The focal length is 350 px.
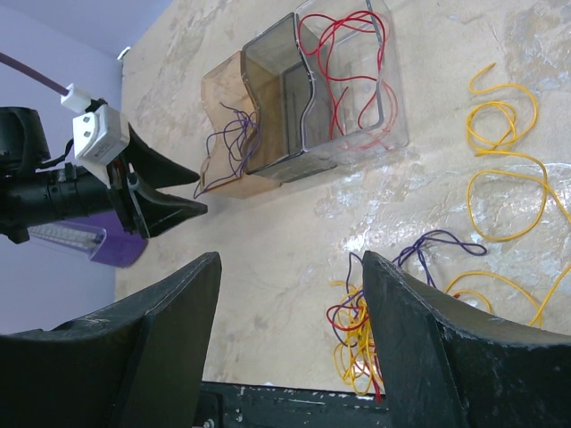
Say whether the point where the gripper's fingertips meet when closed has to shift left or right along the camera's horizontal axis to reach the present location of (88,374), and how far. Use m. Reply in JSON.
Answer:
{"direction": "left", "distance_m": 0.031}

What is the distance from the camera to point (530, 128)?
265 mm

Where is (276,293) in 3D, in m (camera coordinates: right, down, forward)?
(-0.019, 0.087, 0.411)

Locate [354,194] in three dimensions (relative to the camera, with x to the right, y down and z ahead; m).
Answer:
(0.063, -0.025, 0.360)

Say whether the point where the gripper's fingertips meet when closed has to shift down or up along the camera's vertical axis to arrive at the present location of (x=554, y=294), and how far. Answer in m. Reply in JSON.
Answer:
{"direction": "down", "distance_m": 0.035}

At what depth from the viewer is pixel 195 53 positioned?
60.7cm

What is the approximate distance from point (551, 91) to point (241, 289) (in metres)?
0.372

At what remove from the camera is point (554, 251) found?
0.246 metres

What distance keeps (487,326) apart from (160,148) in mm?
656

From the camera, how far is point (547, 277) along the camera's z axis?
247 millimetres

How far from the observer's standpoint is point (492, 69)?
0.947ft

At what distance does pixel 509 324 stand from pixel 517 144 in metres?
0.247

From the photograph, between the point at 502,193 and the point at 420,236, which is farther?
the point at 420,236

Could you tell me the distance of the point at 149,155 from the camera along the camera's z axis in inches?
16.41

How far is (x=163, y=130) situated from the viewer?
64.4 cm

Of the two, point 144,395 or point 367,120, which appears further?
point 367,120

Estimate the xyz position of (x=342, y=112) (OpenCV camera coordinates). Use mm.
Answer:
(54, -116, 381)

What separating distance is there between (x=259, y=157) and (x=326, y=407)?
0.270 meters

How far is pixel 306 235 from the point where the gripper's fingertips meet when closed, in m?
0.244

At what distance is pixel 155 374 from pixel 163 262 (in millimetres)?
535

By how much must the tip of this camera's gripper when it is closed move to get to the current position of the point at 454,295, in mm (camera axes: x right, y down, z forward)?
(133, 44, 135)

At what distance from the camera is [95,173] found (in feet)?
1.098

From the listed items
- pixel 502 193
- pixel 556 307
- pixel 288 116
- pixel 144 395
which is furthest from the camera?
pixel 288 116

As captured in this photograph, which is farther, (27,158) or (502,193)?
(27,158)

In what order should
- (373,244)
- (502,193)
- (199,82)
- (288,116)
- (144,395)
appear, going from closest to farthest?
(144,395) < (502,193) < (373,244) < (288,116) < (199,82)

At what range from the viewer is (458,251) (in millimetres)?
288

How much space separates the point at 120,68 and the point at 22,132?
2.081ft
